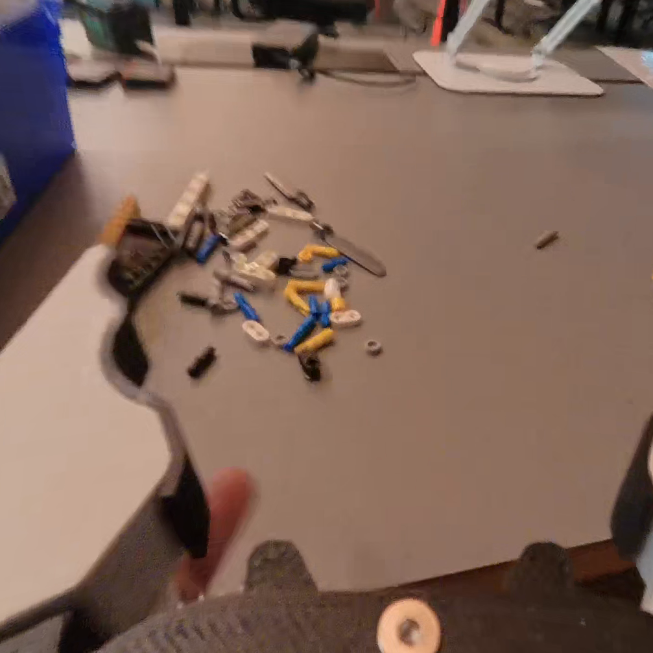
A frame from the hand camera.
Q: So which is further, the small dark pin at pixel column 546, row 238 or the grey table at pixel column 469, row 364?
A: The more distant is the small dark pin.
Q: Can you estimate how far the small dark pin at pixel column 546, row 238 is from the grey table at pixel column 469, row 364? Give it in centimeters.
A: roughly 13.5 centimeters
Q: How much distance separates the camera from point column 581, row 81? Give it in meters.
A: Approximately 0.617 meters.
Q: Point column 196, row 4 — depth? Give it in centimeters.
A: Looks like 348.8 centimeters.
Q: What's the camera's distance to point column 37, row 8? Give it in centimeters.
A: About 34.0 centimeters from the camera.
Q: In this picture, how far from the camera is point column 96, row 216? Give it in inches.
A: Around 13.8 inches.
